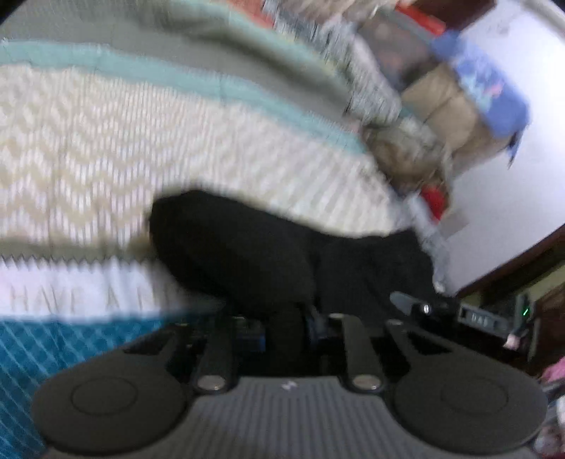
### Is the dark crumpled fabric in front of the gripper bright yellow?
No, it's black.

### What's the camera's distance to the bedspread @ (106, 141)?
~205 mm

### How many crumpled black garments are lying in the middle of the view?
One

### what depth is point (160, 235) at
~157 mm

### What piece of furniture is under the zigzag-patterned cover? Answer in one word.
Bed

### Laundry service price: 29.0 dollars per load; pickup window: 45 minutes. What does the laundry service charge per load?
The laundry service charges 29.0 dollars per load.

